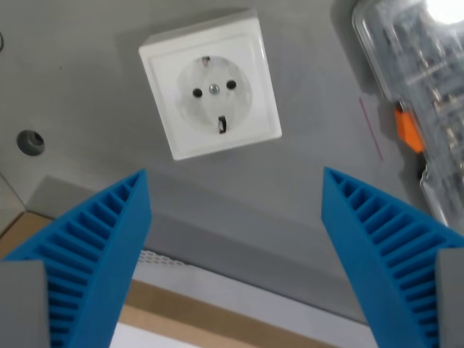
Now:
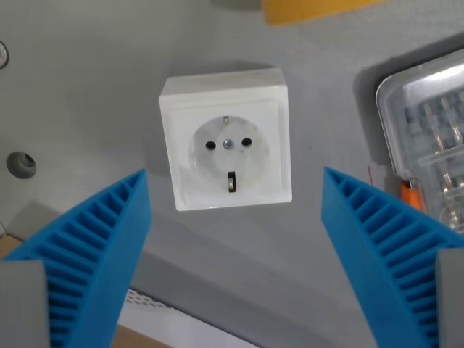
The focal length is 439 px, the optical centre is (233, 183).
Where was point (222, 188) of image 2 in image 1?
[213, 131]
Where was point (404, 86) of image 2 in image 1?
[377, 5]
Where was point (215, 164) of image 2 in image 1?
[204, 111]
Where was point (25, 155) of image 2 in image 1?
[33, 133]
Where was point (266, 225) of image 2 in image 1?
[268, 171]
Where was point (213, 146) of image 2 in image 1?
[200, 94]
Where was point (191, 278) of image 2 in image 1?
[205, 233]
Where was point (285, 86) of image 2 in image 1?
[256, 19]
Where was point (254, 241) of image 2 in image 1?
[259, 189]
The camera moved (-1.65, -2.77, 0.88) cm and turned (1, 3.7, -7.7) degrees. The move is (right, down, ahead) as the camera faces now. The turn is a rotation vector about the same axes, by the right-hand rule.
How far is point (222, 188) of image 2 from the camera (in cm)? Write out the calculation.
Match in image 1: (213, 131)
Lens distortion: small
Corrected for the turn = (213, 131) rotated by (-1, -3.7, 7.7) degrees = (191, 134)
Parallax in y = 134 - 188 = -54 px
Pixels from centre = 134 - 183 = -49 px
Depth = (focal length · move down - pixels from centre · move ahead) / parallax = (439 · (-2.77) - (-49) · 0.88) / (-54) = (-1216.03 - (-43.12)) / (-54) = -1172.91 / (-54) = 21.7 cm
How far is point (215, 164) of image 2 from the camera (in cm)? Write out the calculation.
Match in image 1: (204, 111)
Lens distortion: small
Corrected for the turn = (204, 111) rotated by (-1, -3.7, 7.7) degrees = (185, 113)
Parallax in y = 113 - 164 = -51 px
Pixels from centre = 113 - 183 = -70 px
Depth = (focal length · move down - pixels from centre · move ahead) / parallax = (439 · (-2.77) - (-70) · 0.88) / (-51) = (-1216.03 - (-61.6)) / (-51) = -1154.43 / (-51) = 22.6 cm
